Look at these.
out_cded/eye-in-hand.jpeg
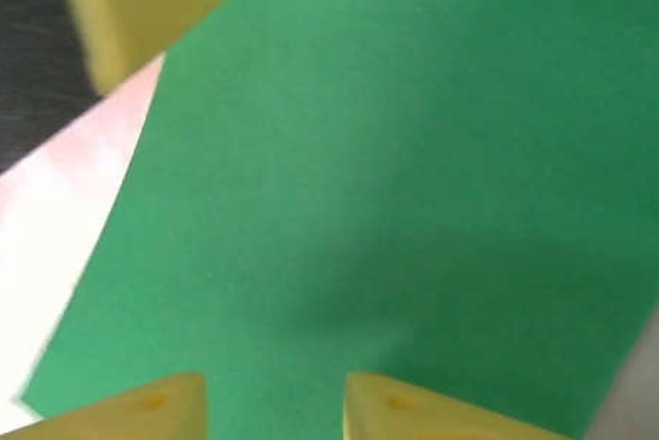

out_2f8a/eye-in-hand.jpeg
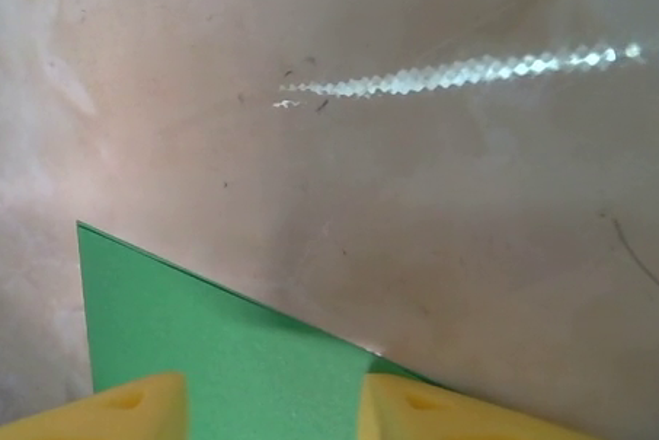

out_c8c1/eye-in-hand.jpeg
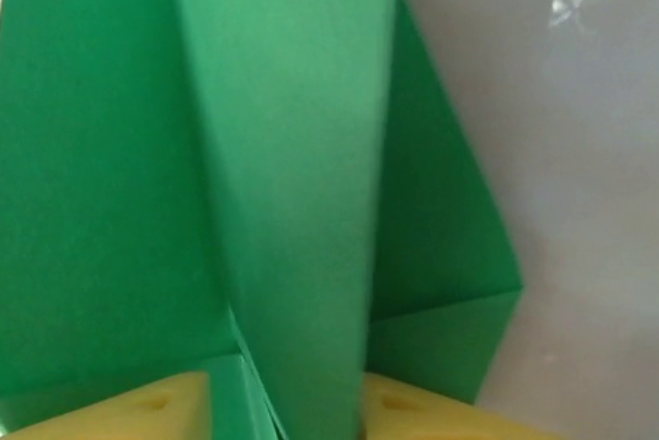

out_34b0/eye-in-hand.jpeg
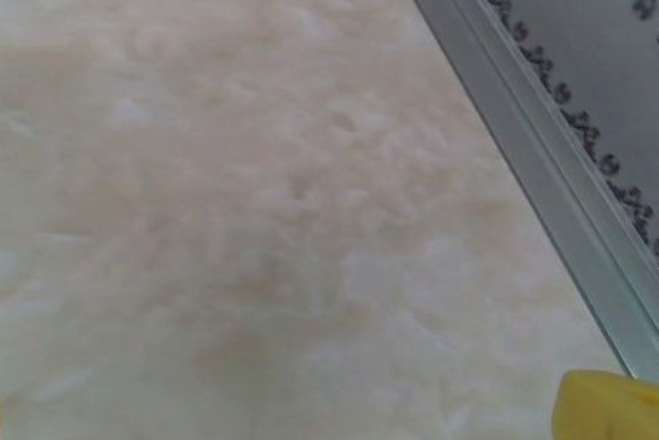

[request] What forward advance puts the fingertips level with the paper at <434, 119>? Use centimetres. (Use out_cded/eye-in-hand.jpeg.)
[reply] 1.4 centimeters ahead.
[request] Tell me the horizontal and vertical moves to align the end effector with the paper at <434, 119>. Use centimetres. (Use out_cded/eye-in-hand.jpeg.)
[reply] 2.4 centimeters right and 4.3 centimeters up, roughly.
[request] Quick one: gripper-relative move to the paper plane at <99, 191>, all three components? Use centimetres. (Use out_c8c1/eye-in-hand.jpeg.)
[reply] 3.2 centimeters left, 2.7 centimeters up and 2.2 centimeters forward.
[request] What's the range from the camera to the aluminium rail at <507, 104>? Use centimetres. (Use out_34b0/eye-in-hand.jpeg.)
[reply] Looks like 34.1 centimeters.
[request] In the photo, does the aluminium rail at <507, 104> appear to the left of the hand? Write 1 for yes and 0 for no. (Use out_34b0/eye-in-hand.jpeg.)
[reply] 0
